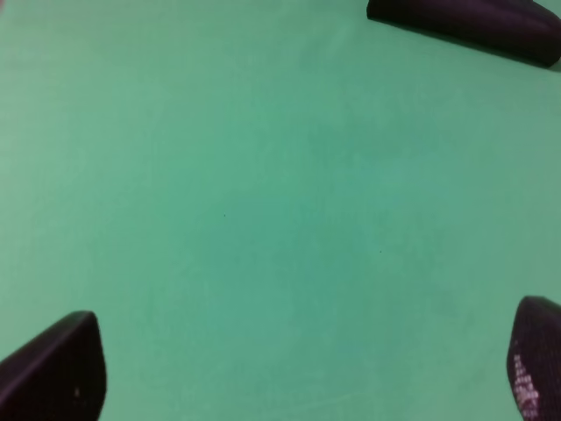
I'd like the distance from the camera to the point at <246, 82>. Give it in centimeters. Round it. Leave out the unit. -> 47
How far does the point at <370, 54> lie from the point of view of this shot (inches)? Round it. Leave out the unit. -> 20
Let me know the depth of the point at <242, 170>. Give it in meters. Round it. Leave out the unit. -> 0.42
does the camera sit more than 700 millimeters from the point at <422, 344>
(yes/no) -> No.
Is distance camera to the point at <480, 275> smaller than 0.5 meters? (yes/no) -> Yes.
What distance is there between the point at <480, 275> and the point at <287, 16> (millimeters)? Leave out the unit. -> 303
